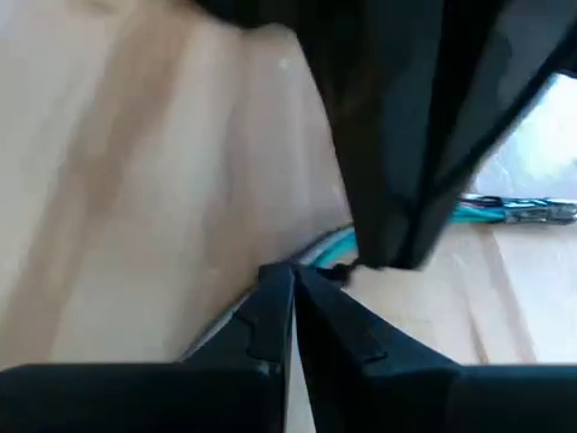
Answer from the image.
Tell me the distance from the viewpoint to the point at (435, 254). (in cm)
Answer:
16.3
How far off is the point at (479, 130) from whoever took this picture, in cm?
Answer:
8.5
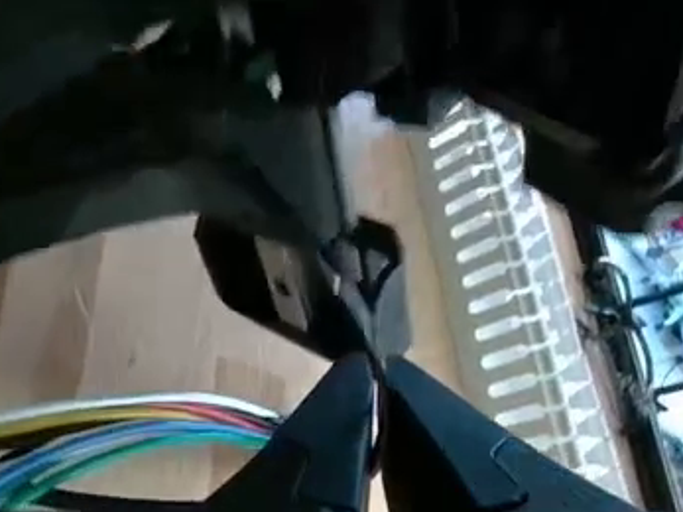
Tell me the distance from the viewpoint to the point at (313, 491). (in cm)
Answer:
6.0
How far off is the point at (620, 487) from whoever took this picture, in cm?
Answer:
30.8
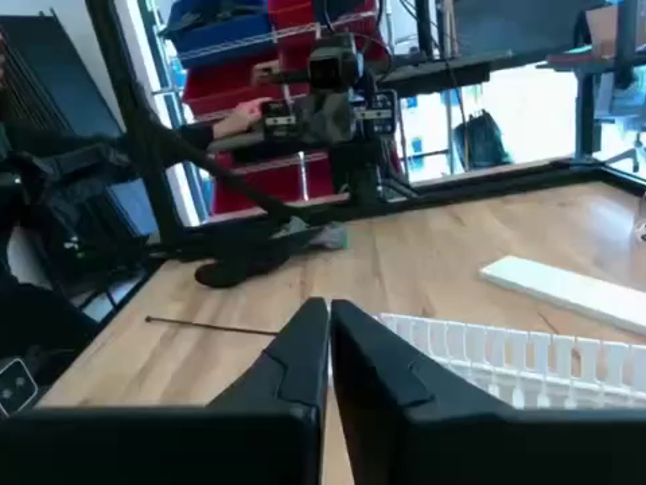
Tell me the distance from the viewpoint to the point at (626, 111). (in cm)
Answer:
216.7
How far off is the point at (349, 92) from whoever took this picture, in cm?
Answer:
56.9
